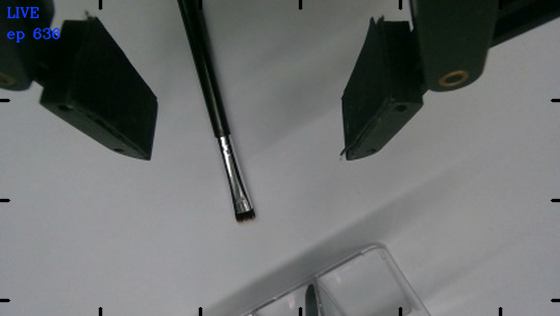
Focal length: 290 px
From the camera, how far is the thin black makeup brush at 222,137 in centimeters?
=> about 13.5 centimeters
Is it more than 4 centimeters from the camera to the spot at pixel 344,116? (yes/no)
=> yes
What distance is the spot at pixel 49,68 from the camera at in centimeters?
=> about 6.4 centimeters
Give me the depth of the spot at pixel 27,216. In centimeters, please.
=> about 14.4 centimeters
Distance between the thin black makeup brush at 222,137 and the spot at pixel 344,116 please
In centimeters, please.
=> about 6.2 centimeters
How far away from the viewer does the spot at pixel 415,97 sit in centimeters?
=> about 6.5 centimeters
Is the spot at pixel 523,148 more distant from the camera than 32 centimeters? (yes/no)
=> no
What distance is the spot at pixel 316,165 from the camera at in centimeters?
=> about 14.3 centimeters
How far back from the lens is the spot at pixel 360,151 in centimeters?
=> about 9.1 centimeters
